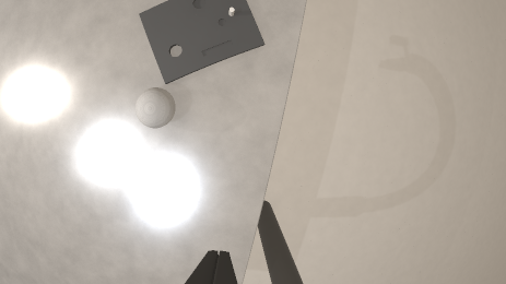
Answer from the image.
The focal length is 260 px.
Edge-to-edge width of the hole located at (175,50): 0.021m
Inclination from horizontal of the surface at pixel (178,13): 0°
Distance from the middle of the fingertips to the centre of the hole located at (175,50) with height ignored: 0.166m
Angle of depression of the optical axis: 79°
